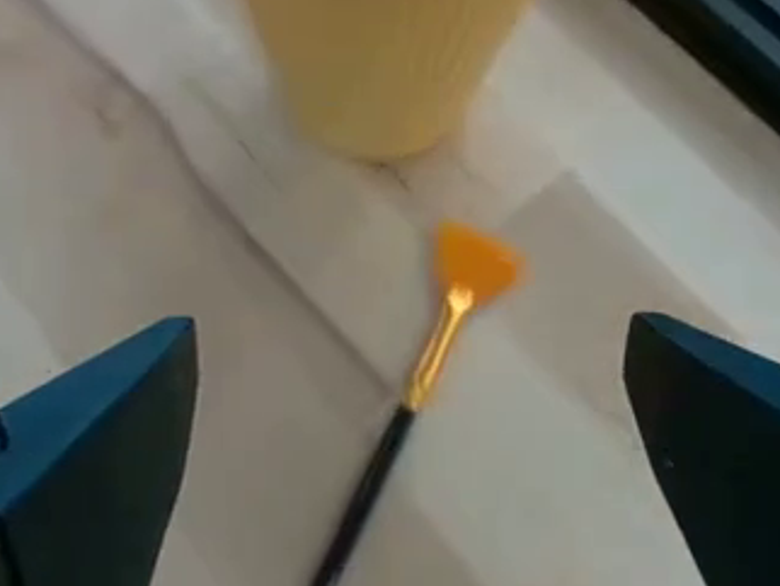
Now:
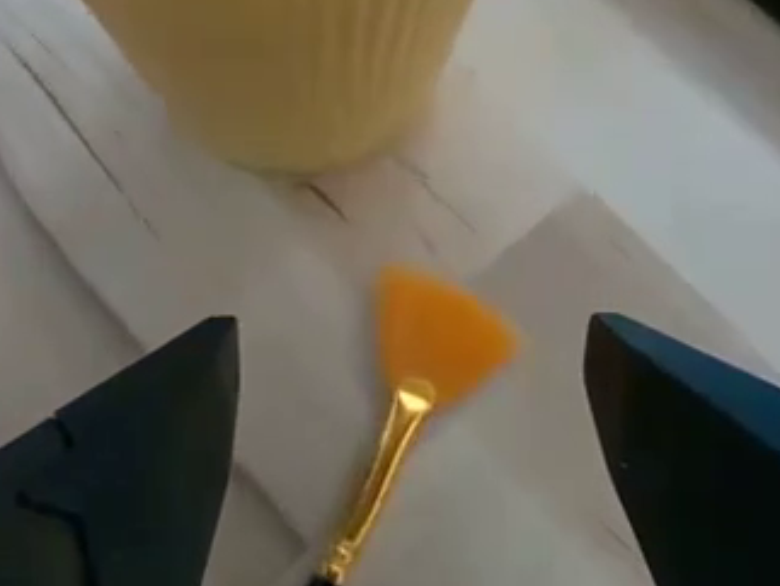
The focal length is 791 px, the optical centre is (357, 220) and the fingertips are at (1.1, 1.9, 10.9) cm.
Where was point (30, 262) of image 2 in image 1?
[204, 215]
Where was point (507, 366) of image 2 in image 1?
[522, 282]
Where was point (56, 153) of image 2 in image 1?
[219, 147]
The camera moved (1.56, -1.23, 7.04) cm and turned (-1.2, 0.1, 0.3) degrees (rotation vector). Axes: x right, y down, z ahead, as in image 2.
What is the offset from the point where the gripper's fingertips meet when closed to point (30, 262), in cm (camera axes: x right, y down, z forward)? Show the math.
Same point in image 1: (204, 215)
Lens distortion: small
Without the rotation = (204, 215) rotated by (1.2, -0.1, -0.3) degrees = (202, 199)
Disparity in x = 202 - 30 = 172 px
Pixels from centre = 202 - 357 = -155 px
Depth = (focal length × move right - pixels from centre × move ahead) / disparity = (791 × 1.56 - (-155) × 7.04) / 172 = (1233.96 - (-1091.2)) / 172 = 2325.16 / 172 = 13.5 cm
Right of the camera = (x - centre x) × depth / focal length = (30 - 357) × 13.5 / 791 = -5.6 cm
Down from the camera = (y - centre y) × depth / focal length = (262 - 220) × 13.5 / 791 = 0.7 cm
Offset = (right, down, depth) - fingertips = (-5.6, 0.7, 13.5) - (1.1, 1.9, 10.9) = (-6.7, -1.2, 2.6) cm
If I closed now, would that point be between the fingertips? no
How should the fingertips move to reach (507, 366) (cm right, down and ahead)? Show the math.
Same point in image 1: (522, 282)
Lens distortion: small
Without the rotation = (522, 282) rotated by (1.2, -0.1, -0.3) degrees = (521, 264)
Disparity in y = 264 - 366 = -102 px
Pixels from centre = 264 - 220 = 44 px
Depth = (focal length × move down - pixels from centre × move ahead) / disparity = (791 × (-1.23) - 44 × 7.04) / (-102) = (-972.93 - 309.76) / (-102) = -1282.69 / (-102) = 12.6 cm
Right of the camera = (x - centre x) × depth / focal length = (507 - 357) × 12.6 / 791 = 2.4 cm
Down from the camera = (y - centre y) × depth / focal length = (366 - 220) × 12.6 / 791 = 2.3 cm
Offset = (right, down, depth) - fingertips = (2.4, 2.3, 12.6) - (1.1, 1.9, 10.9) = (1.3, 0.4, 1.7) cm
If I closed now, would that point be between the fingertips? maybe
